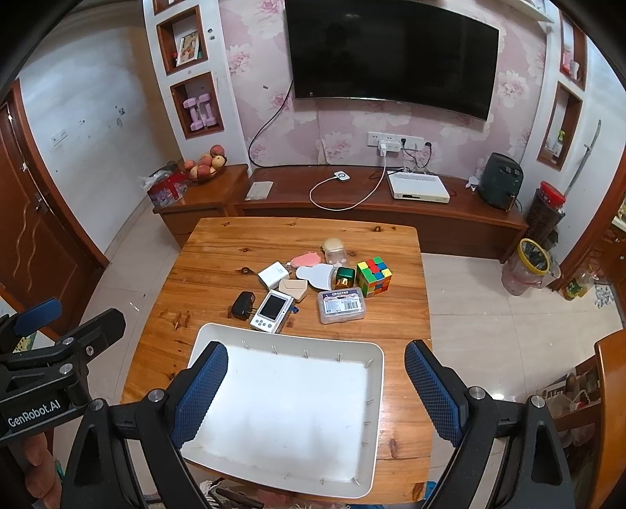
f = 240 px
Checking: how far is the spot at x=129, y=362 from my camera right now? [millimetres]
roughly 1022 millimetres
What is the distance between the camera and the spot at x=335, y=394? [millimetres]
roughly 375 millimetres
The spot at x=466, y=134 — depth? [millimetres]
roughly 1009 millimetres
